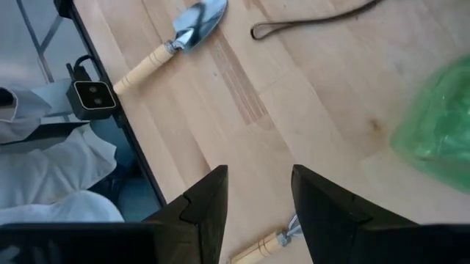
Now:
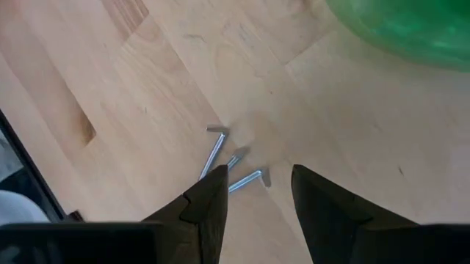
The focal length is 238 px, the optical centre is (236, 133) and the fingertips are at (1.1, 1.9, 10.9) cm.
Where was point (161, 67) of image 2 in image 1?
[271, 147]
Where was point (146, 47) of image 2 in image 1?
[262, 132]
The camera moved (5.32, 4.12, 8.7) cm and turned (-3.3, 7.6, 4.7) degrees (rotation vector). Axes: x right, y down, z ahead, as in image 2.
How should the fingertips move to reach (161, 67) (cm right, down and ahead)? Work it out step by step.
Match in image 1: (271, 147)
Lens distortion: small
Corrected for the turn = (271, 147) rotated by (3.3, -7.6, -4.7) degrees = (240, 132)
Shift in x = 240 - 161 = 79 px
Pixels from centre = 240 - 236 = 4 px
Depth = (focal length × move right - pixels from centre × move ahead) / shift = (238 × 5.32 - 4 × 8.7) / 79 = (1266.16 - 34.8) / 79 = 1231.36 / 79 = 15.6 cm
Right of the camera = (x - centre x) × depth / focal length = (161 - 236) × 15.6 / 238 = -4.9 cm
Down from the camera = (y - centre y) × depth / focal length = (67 - 133) × 15.6 / 238 = -4.3 cm
From the fingertips = (right, down, depth) - fingertips = (-4.9, -4.3, 15.6) - (1.1, 1.9, 10.9) = (-6.0, -6.2, 4.7) cm
Is that point where the fingertips would close? no
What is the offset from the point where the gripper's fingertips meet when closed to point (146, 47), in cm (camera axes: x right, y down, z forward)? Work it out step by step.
Match in image 1: (262, 132)
Lens distortion: small
Corrected for the turn = (262, 132) rotated by (3.3, -7.6, -4.7) degrees = (230, 117)
Shift in x = 230 - 146 = 84 px
Pixels from centre = 230 - 236 = -6 px
Depth = (focal length × move right - pixels from centre × move ahead) / shift = (238 × 5.32 - (-6) × 8.7) / 84 = (1266.16 - (-52.2)) / 84 = 1318.36 / 84 = 15.7 cm
Right of the camera = (x - centre x) × depth / focal length = (146 - 236) × 15.7 / 238 = -5.9 cm
Down from the camera = (y - centre y) × depth / focal length = (47 - 133) × 15.7 / 238 = -5.7 cm
From the fingertips = (right, down, depth) - fingertips = (-5.9, -5.7, 15.7) - (1.1, 1.9, 10.9) = (-7.0, -7.6, 4.8) cm
Is that point where the fingertips would close? no
